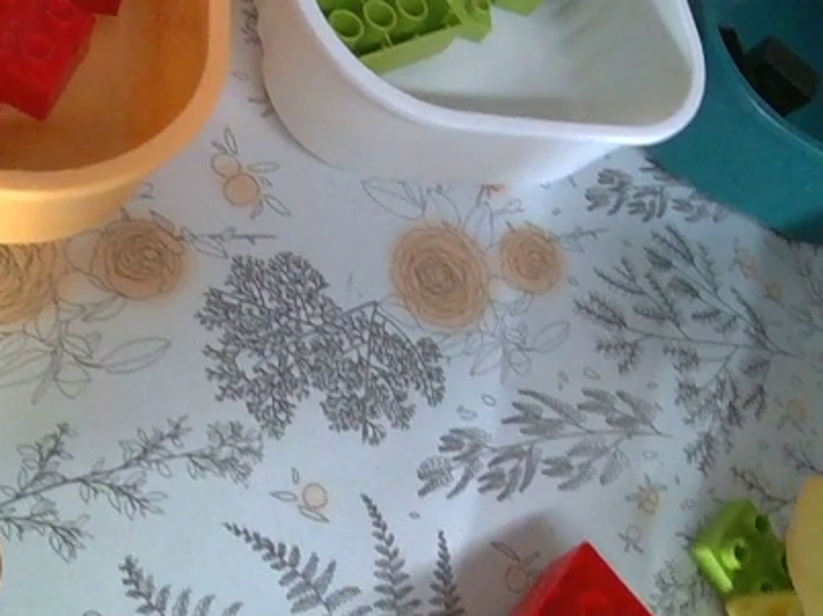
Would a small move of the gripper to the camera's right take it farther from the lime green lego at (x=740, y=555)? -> No.
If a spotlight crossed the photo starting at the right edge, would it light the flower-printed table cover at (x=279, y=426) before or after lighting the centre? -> After.
